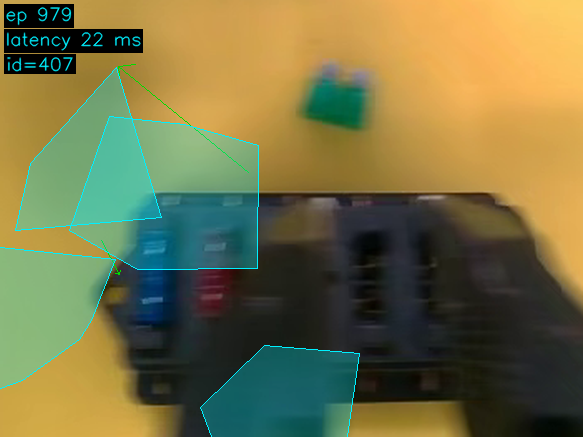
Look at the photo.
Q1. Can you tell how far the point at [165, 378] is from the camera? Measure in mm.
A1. 151 mm.

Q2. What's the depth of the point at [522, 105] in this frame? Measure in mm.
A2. 188 mm.

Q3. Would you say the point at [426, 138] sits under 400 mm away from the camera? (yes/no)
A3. Yes.

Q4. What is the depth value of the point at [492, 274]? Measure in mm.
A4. 75 mm.

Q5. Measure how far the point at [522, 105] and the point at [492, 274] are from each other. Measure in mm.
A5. 128 mm.

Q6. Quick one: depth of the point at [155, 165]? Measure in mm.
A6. 179 mm.

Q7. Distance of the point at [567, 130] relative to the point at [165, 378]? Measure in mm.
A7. 130 mm.

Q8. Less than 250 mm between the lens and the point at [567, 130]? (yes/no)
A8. Yes.

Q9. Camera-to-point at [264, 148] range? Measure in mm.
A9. 182 mm.

